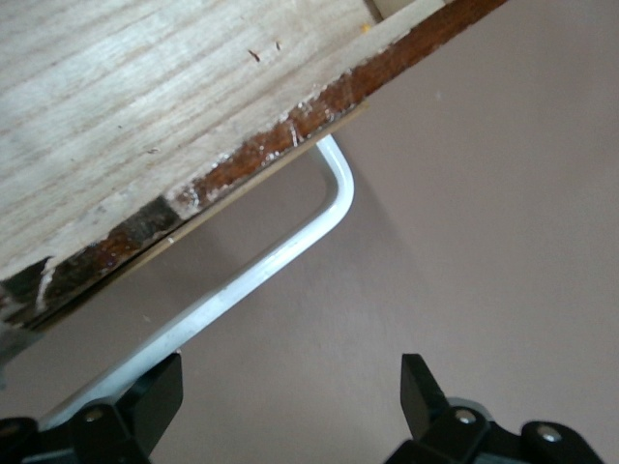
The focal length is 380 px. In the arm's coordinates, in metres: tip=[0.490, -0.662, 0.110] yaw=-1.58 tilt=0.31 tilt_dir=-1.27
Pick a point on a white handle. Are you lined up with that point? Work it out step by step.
White handle: pixel (290, 251)
Going straight down, the gripper lands at: (251, 319)
Offset right in the picture ~ -0.002 m
Offset up in the picture ~ 0.056 m
Picture right, in the arm's axes = (cos(yaw), sin(yaw)) = (cos(-1.58), sin(-1.58)) = (-0.009, -1.000)
Picture up, in the arm's axes = (-sin(yaw), cos(yaw)) = (1.000, -0.009)
Move = offset right * picture right + offset up * picture up = -0.002 * (-0.009, -1.000) + 0.056 * (1.000, -0.009) = (0.056, 0.001) m
Target = tip + move = (0.490, -0.662) + (0.056, 0.001) = (0.546, -0.661) m
Length of the move = sqrt(0.056**2 + 0.001**2) = 0.056 m
Lined up (within 0.02 m)? 0.056 >= 0.02, so no
